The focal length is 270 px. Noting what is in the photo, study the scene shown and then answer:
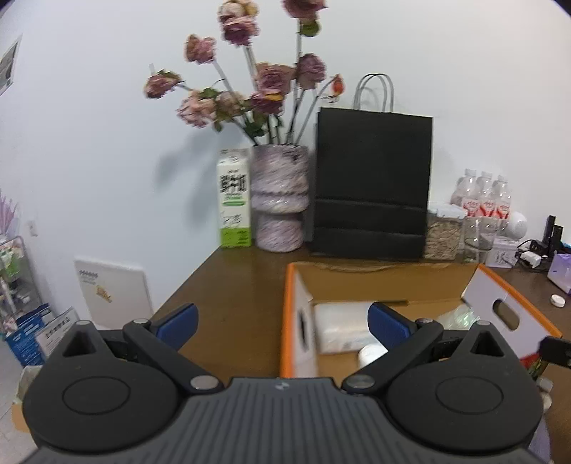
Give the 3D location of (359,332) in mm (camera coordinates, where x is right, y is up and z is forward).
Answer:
(88, -110, 289)

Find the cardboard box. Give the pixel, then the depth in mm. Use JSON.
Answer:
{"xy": [378, 282], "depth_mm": 389}

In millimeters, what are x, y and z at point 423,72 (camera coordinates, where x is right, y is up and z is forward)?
(365, 434, 524)

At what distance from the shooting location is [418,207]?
53.1 centimetres

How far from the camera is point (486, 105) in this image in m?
0.51

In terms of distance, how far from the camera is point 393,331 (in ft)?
0.36

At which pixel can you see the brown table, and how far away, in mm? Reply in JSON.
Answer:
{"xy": [228, 286], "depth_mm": 467}

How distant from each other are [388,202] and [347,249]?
0.14 metres

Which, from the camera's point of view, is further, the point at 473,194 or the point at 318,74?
the point at 473,194

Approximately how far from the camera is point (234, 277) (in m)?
0.50

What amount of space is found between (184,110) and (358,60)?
44.7 centimetres

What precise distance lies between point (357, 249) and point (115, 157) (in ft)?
2.62

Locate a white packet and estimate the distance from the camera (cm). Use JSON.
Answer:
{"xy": [343, 325], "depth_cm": 29.7}

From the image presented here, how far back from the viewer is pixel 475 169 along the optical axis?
0.58 m

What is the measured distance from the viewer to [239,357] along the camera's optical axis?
0.979ft

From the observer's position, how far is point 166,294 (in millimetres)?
865

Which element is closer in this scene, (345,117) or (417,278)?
(417,278)

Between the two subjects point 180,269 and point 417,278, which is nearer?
point 417,278

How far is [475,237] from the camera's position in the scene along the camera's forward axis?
0.53 m

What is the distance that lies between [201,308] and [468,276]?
1.486 feet
